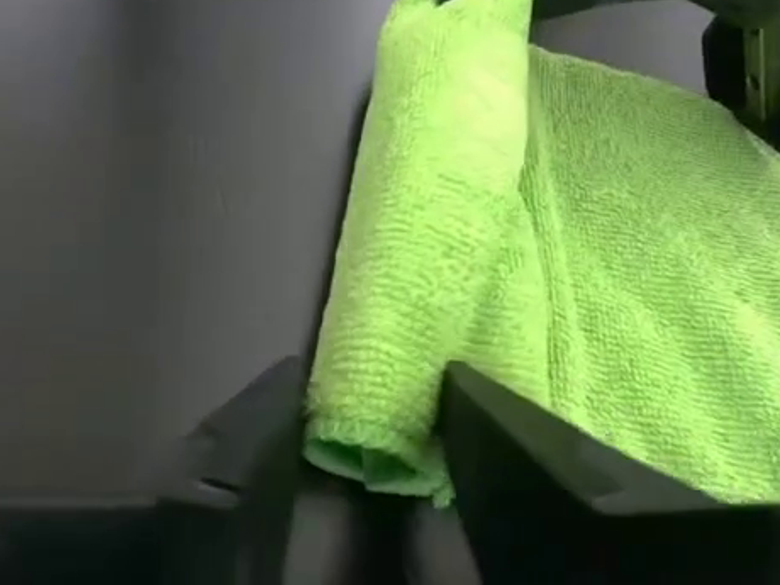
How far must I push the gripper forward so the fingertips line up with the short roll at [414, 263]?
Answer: Looks like 0.009 metres.
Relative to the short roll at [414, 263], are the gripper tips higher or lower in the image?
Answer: The gripper tips are lower in the image.
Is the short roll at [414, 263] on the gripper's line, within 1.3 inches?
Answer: yes
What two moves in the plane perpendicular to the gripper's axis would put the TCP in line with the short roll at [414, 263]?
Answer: Shift 0.008 metres right and 0.020 metres up.
